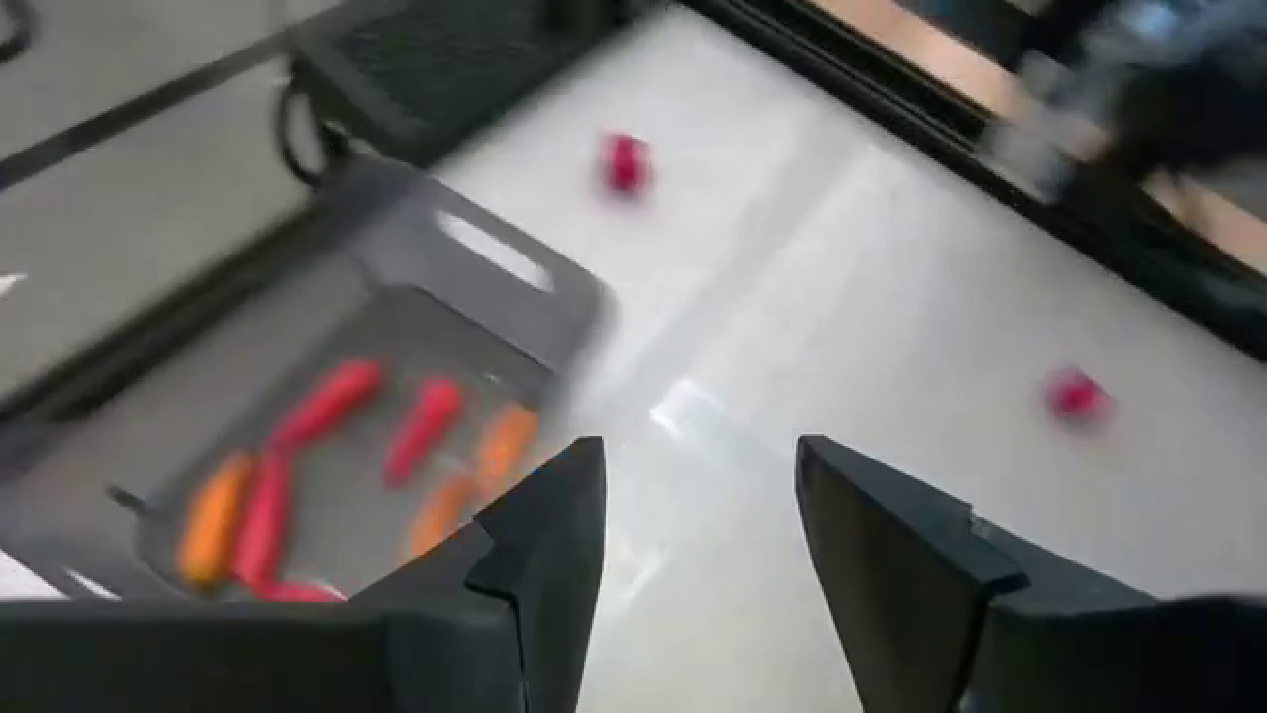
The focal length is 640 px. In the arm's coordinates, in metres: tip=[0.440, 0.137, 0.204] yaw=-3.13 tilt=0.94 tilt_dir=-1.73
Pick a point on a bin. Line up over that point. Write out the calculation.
Bin: at (537, 298)
Going straight down, the gripper lands at: (556, 653)
Gap right in the image: about -0.025 m
Gap up in the image: about 0.145 m
Image right, in the arm's axes = (cos(yaw), sin(yaw)) = (cos(-3.13), sin(-3.13)) = (-1.000, -0.012)
Image up, in the arm's axes = (-sin(yaw), cos(yaw)) = (0.012, -1.000)
Move = gap right * image right + gap up * image up = -0.025 * (-1.000, -0.012) + 0.145 * (0.012, -1.000) = (0.027, -0.145) m
Goal = tip + move = (0.440, 0.137) + (0.027, -0.145) = (0.467, -0.008) m
Length of the move = sqrt(0.027^2 + (-0.145)^2) = 0.147 m
Lined up before moving (within 0.02 m)? 0.147 >= 0.02, so no
